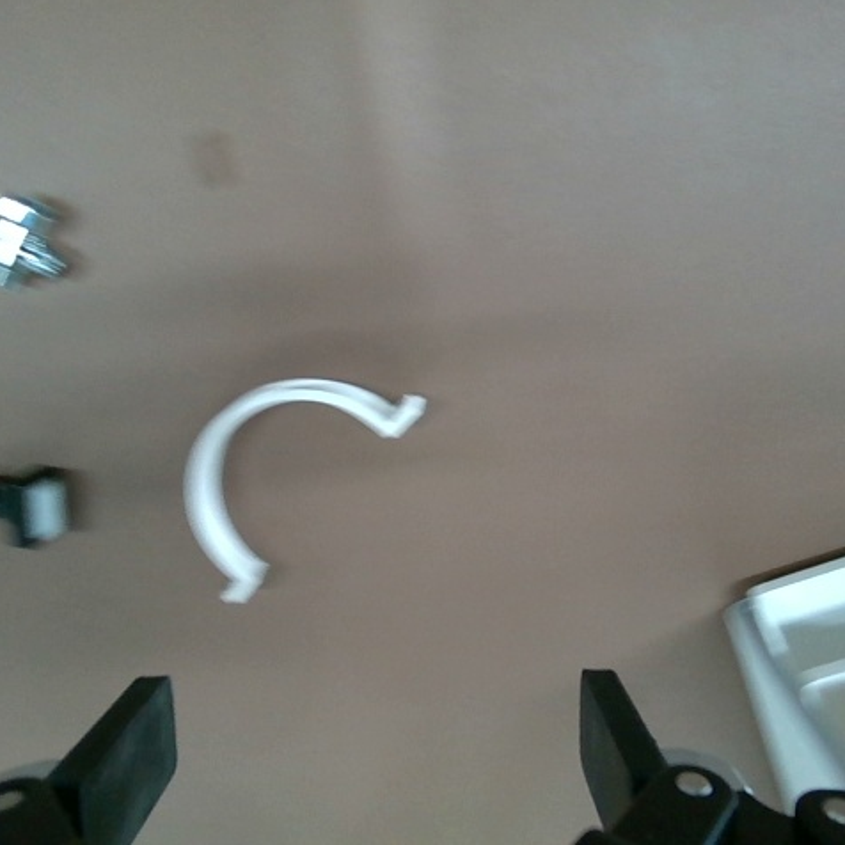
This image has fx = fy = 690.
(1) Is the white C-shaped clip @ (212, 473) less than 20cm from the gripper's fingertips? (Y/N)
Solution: N.
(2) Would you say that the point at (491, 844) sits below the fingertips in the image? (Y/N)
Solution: Y.
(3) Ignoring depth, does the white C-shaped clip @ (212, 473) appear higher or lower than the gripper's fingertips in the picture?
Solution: Higher.
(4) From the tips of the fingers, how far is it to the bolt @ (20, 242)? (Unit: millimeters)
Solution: 392
